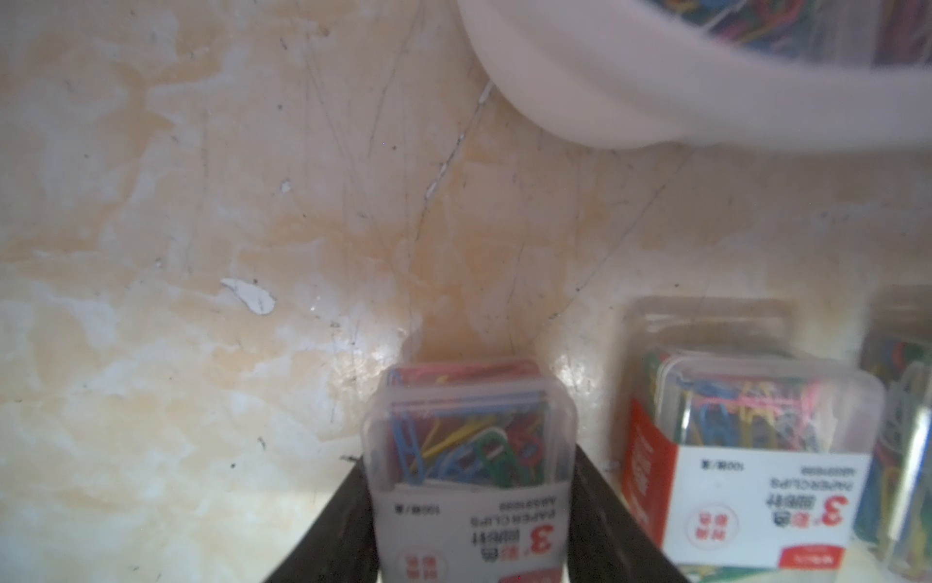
<question>The box at (752, 434): left or right of the hand?</question>
<answer>Right.</answer>
<question>How far away from the viewer does the box at (752, 434) sit?</question>
<answer>8.5 centimetres.</answer>
